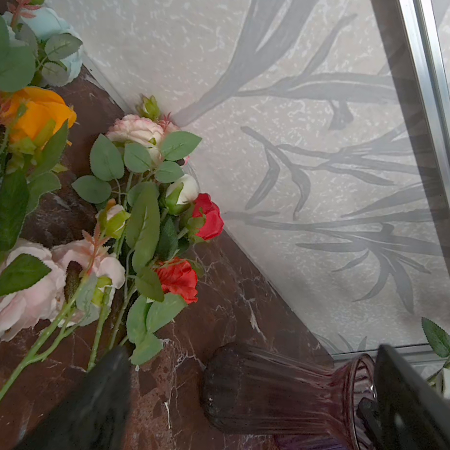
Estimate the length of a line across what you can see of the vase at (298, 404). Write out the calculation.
Real size: about 20.1 cm
Endpoints: (201, 396), (356, 409)
Apparent size = sqrt((356 - 201)^2 + (409 - 396)^2) = 156 px
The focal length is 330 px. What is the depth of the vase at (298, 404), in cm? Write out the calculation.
Depth = focal length * real size / apparent size = 330 * 20.1 / 156 = 42.5 cm
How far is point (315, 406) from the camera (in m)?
0.390
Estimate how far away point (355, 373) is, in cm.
38.7
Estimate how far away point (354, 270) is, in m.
0.708
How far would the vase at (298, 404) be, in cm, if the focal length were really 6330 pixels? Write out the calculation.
Depth = focal length * real size / apparent size = 6330 * 20.1 / 156 = 815.6 cm
